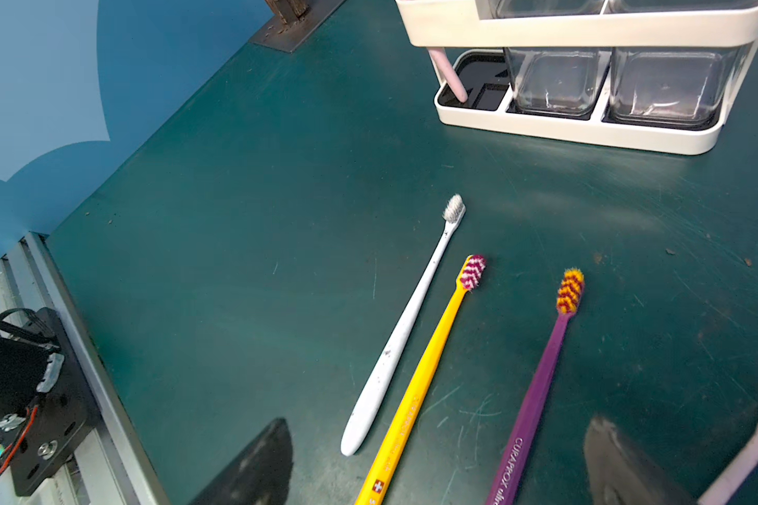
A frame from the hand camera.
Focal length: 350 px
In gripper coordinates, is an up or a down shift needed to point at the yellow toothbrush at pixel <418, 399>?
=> Down.
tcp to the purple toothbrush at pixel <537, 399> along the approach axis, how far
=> 81 mm.
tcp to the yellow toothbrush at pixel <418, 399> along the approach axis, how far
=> 95 mm.
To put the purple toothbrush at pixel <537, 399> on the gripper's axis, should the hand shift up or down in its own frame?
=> Down.
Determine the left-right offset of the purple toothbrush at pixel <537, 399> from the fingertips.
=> 60 mm right.
